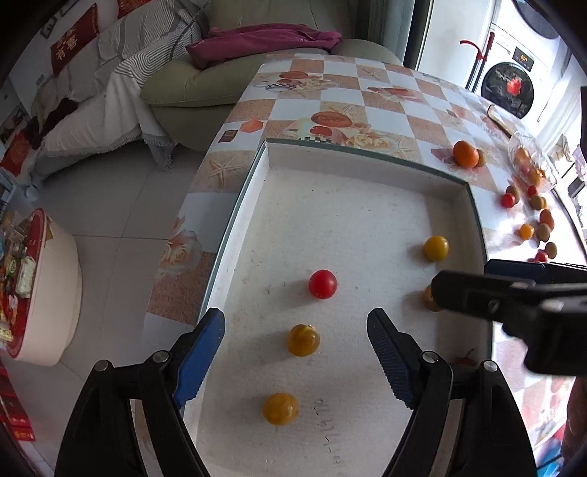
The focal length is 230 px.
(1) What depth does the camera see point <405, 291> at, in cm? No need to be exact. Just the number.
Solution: 16
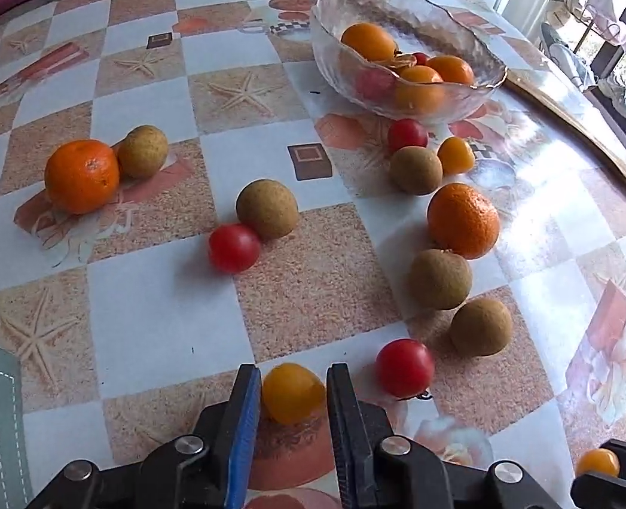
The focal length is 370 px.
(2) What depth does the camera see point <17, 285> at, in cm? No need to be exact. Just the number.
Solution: 14
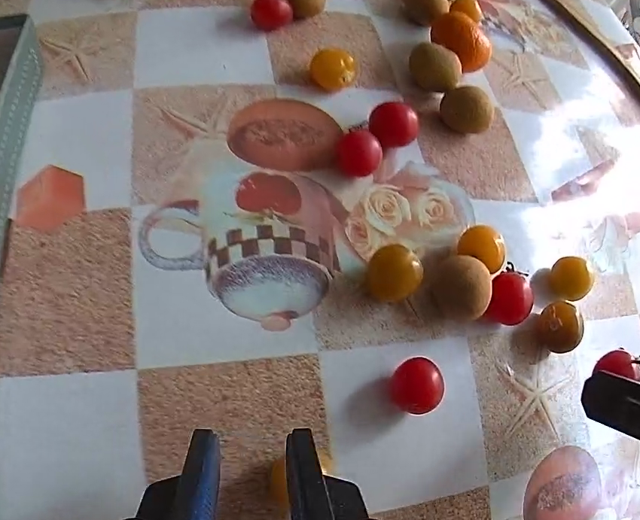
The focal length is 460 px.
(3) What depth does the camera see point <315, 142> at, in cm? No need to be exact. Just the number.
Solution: 20
